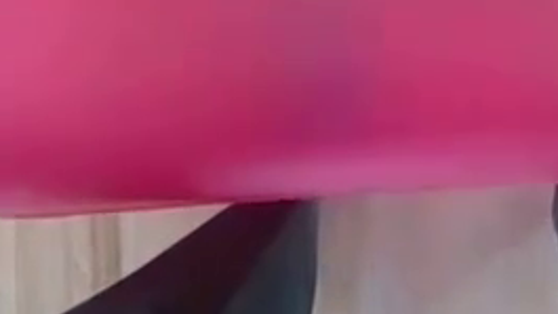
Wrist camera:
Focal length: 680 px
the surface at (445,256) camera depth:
10.3 centimetres
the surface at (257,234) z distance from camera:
8.1 centimetres
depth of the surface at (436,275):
10.3 centimetres
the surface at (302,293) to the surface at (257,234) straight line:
1.6 centimetres
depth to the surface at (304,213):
9.2 centimetres
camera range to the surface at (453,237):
10.3 centimetres
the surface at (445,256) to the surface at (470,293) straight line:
0.7 centimetres
